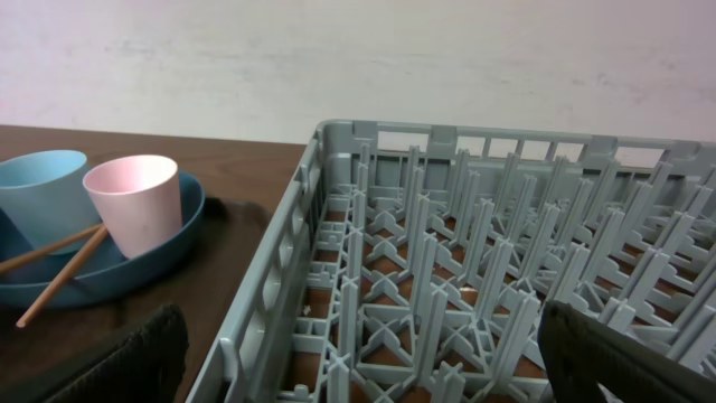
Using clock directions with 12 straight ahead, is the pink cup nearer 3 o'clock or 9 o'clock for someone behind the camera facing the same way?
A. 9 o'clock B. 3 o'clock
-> A
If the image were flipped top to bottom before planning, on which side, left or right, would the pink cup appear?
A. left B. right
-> A
